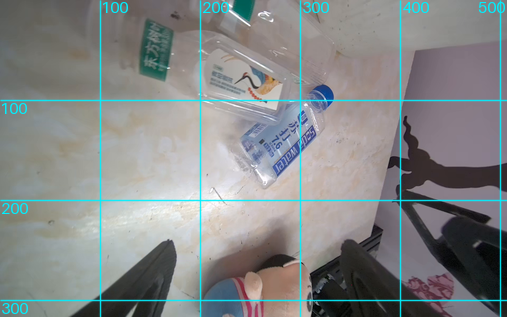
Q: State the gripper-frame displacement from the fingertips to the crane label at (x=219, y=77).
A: 3 cm left, 7 cm up, 10 cm forward
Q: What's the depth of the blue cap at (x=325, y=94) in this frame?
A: 25 cm
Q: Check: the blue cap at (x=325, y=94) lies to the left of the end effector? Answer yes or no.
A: No
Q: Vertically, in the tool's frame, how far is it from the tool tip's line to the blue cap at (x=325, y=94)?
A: 4 cm up
